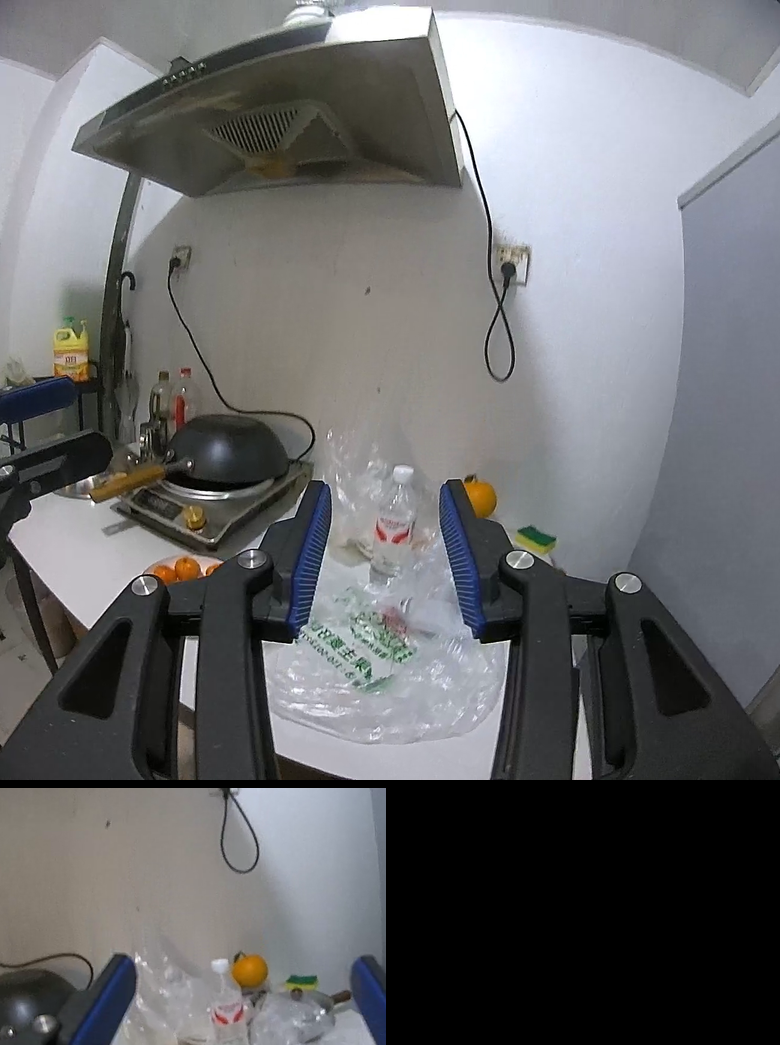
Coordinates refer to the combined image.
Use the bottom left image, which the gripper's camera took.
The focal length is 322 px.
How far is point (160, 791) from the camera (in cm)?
84.0
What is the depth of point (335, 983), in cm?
101.9
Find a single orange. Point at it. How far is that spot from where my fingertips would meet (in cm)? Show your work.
Where the fingertips would meet: at (240, 959), depth ≈ 13.1 cm
Single orange: at (250, 968), depth ≈ 80.7 cm
Forward = object depth − fingertip depth = 80.7 − 13.1 = 67.6 cm
Right of the fingertips ≈ 2.5 cm
Down from the fingertips ≈ 20.5 cm
Straight-line distance = √(forward² + right² + down²) = √(67.6² + 2.5² + 20.5²) = 70.7 cm
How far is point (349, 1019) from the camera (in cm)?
68.4
